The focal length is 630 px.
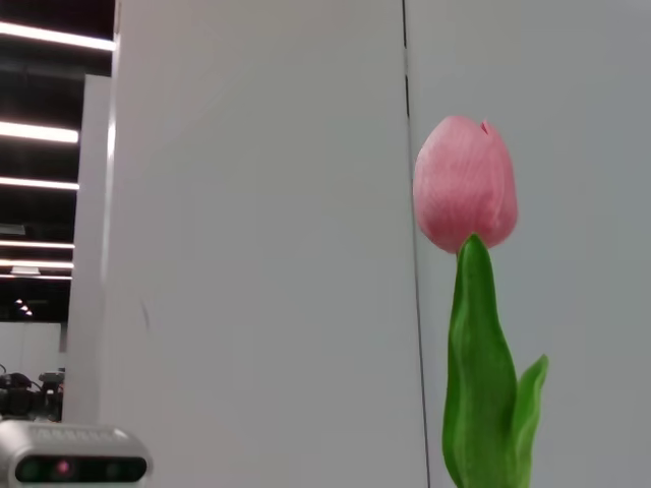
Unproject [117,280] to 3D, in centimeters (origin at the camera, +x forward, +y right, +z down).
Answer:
(66.6, -20.1, 4.4)

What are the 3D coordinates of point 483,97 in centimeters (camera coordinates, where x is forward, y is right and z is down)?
(79.4, 21.8, -17.7)

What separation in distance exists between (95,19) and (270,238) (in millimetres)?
4134

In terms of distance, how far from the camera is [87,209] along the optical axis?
1.071m

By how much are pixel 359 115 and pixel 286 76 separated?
4.33 inches

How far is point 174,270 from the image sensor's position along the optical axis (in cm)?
69.4

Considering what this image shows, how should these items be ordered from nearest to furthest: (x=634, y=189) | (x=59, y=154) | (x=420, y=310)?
1. (x=634, y=189)
2. (x=420, y=310)
3. (x=59, y=154)

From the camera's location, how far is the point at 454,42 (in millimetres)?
823

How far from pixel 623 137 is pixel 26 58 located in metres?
4.495

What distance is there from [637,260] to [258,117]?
44.1 cm

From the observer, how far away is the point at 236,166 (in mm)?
746

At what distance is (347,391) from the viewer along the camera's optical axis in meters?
0.775

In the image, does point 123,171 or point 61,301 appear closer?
point 123,171

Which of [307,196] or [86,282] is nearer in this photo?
[307,196]

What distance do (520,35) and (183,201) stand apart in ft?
1.491

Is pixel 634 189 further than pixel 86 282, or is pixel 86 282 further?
pixel 86 282

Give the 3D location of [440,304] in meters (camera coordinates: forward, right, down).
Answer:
(0.814, 0.170, 0.085)

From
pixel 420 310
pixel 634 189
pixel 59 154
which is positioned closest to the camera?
pixel 634 189

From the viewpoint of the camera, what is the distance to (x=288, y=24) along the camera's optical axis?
80.2cm

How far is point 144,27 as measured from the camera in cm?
72.2

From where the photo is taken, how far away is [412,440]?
807 mm

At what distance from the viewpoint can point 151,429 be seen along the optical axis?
66.0 cm

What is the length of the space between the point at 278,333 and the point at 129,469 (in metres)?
0.294
